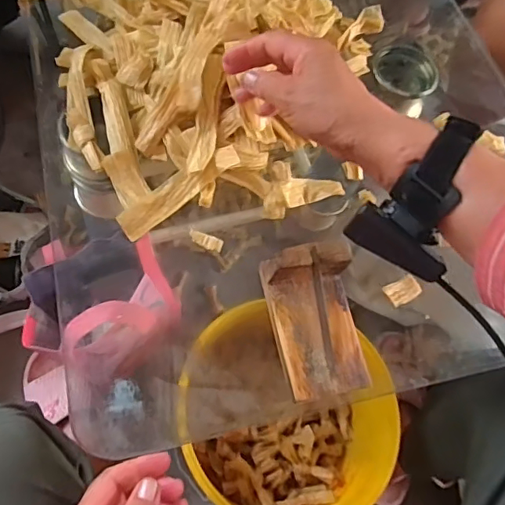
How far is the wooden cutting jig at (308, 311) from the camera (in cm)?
39.9
